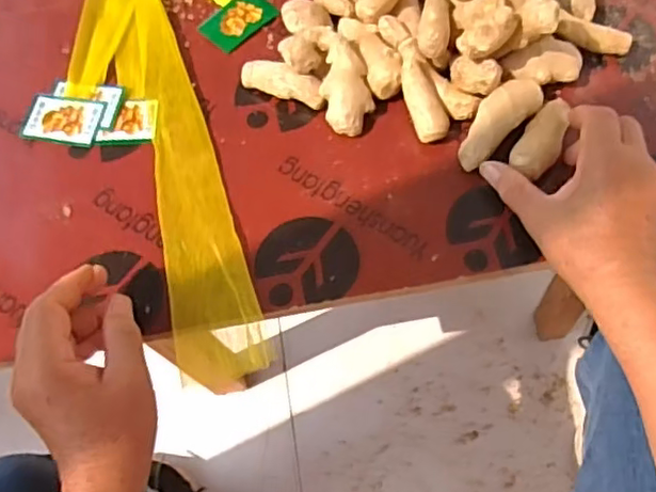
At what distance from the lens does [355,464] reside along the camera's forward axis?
84.7cm

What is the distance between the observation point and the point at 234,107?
0.524m

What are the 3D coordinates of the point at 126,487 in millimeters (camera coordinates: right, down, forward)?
(-111, 134, 368)

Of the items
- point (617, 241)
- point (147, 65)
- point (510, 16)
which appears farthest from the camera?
point (147, 65)

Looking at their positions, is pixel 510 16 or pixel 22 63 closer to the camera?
pixel 510 16

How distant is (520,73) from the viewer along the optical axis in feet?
1.598

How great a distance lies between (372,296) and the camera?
1.458 feet

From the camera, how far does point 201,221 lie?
469 mm

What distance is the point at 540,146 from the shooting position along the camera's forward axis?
0.457 meters

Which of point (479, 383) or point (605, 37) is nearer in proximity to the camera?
point (605, 37)

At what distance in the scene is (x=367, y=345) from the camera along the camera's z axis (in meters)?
0.921

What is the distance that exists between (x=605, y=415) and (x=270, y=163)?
0.983 ft

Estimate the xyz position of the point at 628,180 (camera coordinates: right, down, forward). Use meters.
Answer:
(0.184, -0.040, 0.388)

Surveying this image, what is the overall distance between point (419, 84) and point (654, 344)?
24.2 centimetres

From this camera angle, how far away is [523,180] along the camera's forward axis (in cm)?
43.9

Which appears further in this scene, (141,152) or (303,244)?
(141,152)

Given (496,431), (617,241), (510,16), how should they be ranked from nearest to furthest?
(617,241), (510,16), (496,431)

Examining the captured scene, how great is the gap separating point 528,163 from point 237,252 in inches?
8.36

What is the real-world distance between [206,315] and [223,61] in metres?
0.221

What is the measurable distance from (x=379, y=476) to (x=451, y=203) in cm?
49.7

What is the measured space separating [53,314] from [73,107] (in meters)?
0.223

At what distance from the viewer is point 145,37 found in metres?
0.558

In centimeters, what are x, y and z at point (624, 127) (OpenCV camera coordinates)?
(19.4, -7.7, 41.7)
